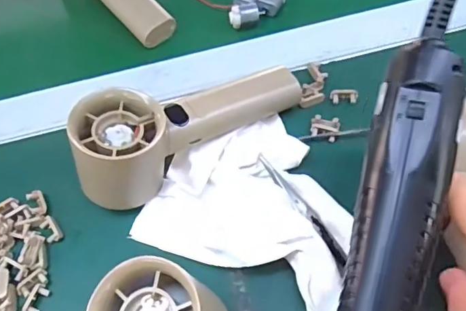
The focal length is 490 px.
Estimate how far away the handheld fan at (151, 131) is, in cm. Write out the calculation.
Edges: (70, 147), (301, 94)
Physical size ≈ 15.4 cm
Size in the image = √((301 − 70)² + (147 − 94)²) = 237 px
Distance from the camera = focal length × physical size / size in the image = 490 × 15.4 / 237 = 31.8 cm
